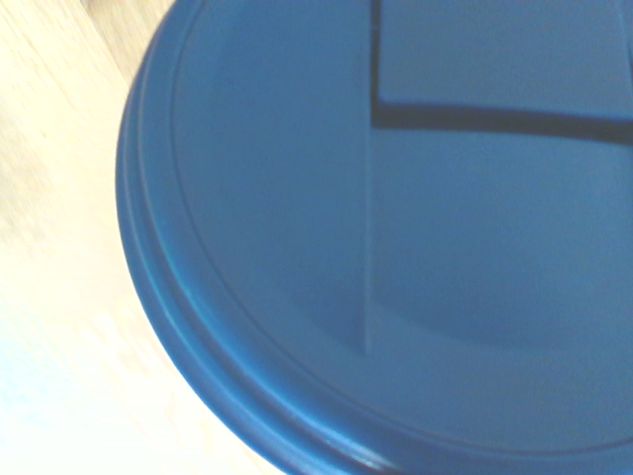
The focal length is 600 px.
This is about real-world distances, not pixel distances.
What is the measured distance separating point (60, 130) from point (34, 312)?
0.11 m

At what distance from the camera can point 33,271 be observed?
1.086 ft

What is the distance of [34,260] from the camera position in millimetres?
329

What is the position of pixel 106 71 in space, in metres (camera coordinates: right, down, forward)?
(-0.104, -0.083, 0.301)

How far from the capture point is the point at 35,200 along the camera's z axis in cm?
31.6

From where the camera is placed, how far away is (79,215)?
0.33 metres

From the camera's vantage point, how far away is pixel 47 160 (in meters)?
0.31

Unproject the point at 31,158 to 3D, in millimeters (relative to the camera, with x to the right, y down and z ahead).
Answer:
(-145, -41, 308)

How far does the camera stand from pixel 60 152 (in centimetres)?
31.0

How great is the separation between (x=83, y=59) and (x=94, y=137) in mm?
38

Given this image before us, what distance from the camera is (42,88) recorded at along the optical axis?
11.66 inches

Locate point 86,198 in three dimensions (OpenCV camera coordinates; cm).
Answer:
(-12.3, -2.2, 32.3)

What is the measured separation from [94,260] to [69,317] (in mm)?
39

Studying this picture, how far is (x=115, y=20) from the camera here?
293 millimetres

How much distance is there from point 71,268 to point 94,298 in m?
0.02

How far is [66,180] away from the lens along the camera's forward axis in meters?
0.32
